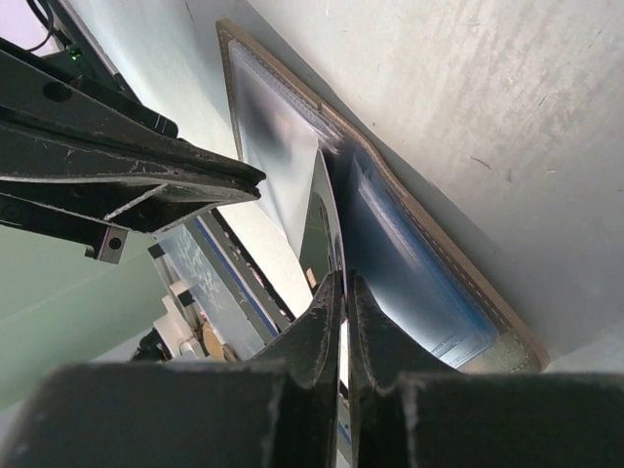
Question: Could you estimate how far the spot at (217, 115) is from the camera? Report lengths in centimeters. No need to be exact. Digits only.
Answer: 24

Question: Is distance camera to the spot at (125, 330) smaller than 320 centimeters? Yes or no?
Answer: Yes.

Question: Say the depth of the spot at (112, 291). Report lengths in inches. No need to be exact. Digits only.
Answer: 67

